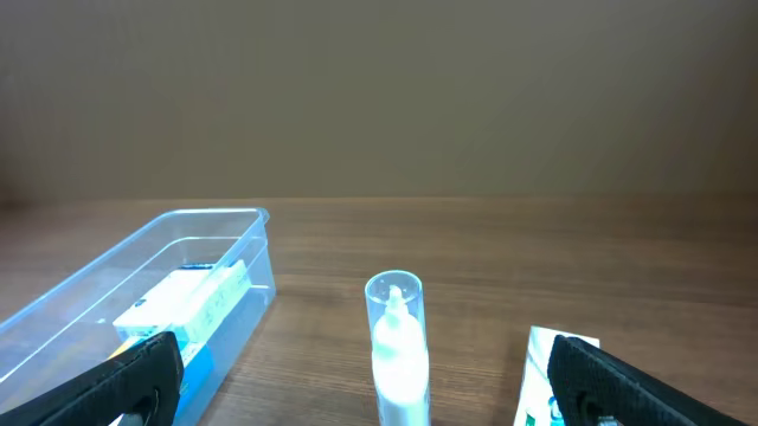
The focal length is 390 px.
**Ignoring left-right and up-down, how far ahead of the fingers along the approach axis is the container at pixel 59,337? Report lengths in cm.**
16.1 cm

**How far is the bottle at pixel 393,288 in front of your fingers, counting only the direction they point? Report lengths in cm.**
8.9 cm

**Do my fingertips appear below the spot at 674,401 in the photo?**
No

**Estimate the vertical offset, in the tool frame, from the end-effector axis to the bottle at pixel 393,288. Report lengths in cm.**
Down 4.5 cm

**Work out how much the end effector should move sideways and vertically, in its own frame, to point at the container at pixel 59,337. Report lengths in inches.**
Left 10.0 in / down 5.8 in

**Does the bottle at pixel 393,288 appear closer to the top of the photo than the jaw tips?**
Yes

